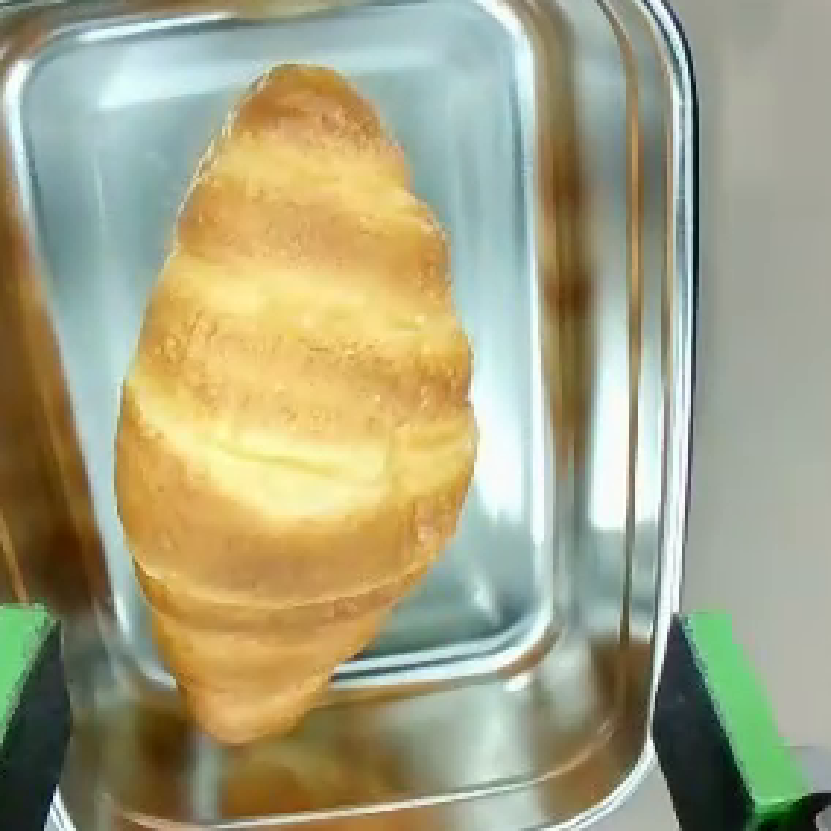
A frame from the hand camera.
Query: Before I do anything, I need to know how wide the golden croissant is. Use centimeters. Digits only.
Result: 6.3
Query: please estimate depth for the golden croissant
Use centimeters. Digits only.
Result: 17.6
Query: Between the open steel container located at (610, 51) and the golden croissant located at (291, 387), what's the distance? Use centimeters. Digits only.
Result: 7.7
Query: Give the depth of the open steel container relative to the camera. Use centimeters. Digits only.
Result: 16.6
